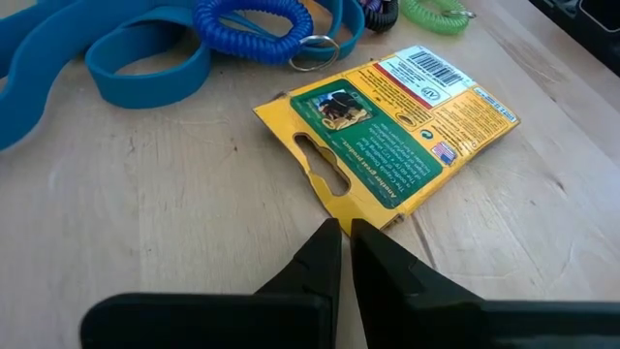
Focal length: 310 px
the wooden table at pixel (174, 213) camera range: 11.1 cm
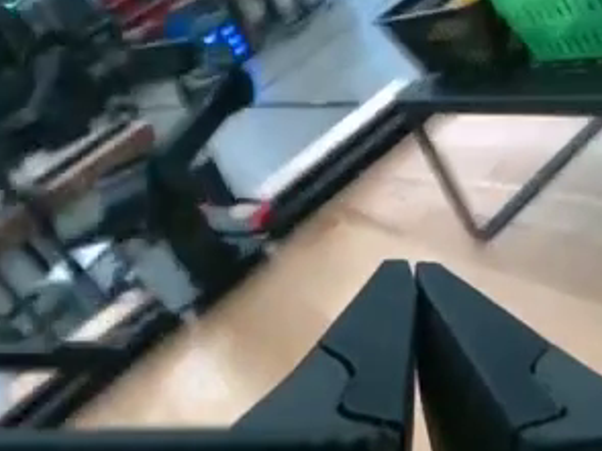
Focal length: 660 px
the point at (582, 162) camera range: 52.5 cm
